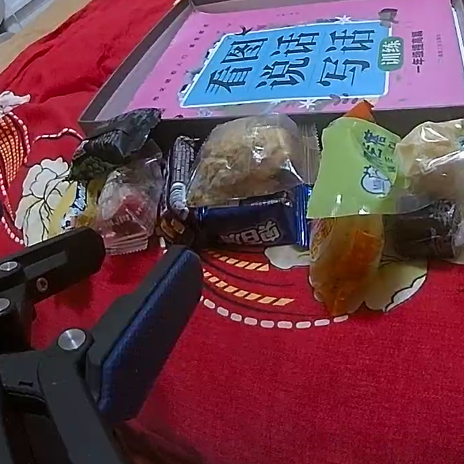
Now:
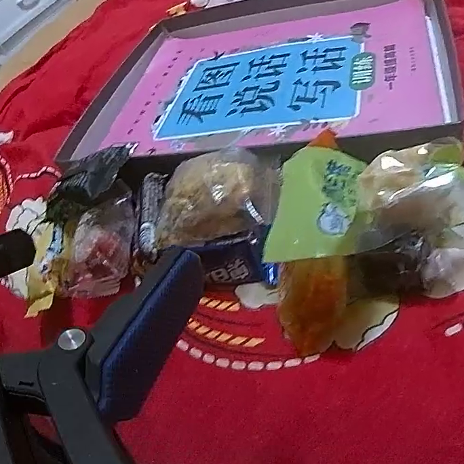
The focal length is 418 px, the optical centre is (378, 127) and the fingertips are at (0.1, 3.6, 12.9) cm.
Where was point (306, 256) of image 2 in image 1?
[349, 213]
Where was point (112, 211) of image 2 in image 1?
[141, 171]
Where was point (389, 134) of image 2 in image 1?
[421, 111]
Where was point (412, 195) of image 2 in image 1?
[449, 164]
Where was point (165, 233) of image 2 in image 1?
[199, 192]
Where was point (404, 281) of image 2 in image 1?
[434, 247]
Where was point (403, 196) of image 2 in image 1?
[440, 164]
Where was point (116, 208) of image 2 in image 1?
[145, 168]
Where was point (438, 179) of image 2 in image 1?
out of view
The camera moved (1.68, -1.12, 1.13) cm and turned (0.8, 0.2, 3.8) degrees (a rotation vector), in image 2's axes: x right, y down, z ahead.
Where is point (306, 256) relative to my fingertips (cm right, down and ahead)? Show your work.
In image 1: (349, 213)
Lens distortion: small
Corrected for the turn = (349, 213) rotated by (-0.8, -0.2, -3.8) degrees = (353, 221)
Disparity in x = 353 - 306 = 47 px
Pixels from centre = 353 - 378 = -25 px
Depth = (focal length * move right - pixels from centre * move ahead) / disparity = (418 * 1.68 - (-25) * 1.13) / 47 = (702.24 - (-28.25)) / 47 = 730.49 / 47 = 15.5 cm
Right of the camera ~ -2.8 cm
Down from the camera ~ 5.0 cm
Offset = (right, down, depth) - fingertips = (-2.8, 5.0, 15.5) - (0.1, 3.6, 12.9) = (-2.9, 1.4, 2.6) cm
Is that point where the fingertips would close? no
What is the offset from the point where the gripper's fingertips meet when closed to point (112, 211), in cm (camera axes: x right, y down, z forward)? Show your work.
In image 1: (141, 171)
Lens distortion: too large to triangulate
Estimated depth ~ 20.4 cm
Right of the camera ~ -15.5 cm
Down from the camera ~ 4.9 cm
Offset = (right, down, depth) - fingertips = (-15.5, 4.9, 20.4) - (0.1, 3.6, 12.9) = (-15.6, 1.3, 7.5) cm
Is that point where the fingertips would close? no
